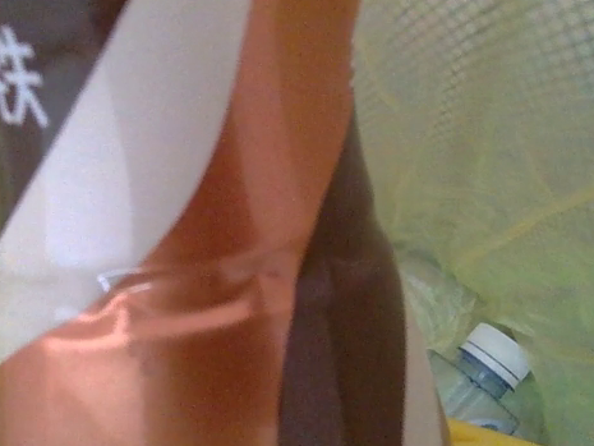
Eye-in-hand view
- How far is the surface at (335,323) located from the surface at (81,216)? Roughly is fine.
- 28 mm.
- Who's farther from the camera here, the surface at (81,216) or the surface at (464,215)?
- The surface at (464,215).
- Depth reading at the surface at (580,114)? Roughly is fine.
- 101 mm.
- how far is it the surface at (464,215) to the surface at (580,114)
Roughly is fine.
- 96 mm.
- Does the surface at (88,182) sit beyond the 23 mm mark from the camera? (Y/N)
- Y.
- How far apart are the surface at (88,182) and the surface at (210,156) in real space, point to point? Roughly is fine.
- 12 mm.
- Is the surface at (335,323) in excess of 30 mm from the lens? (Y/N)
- Y.
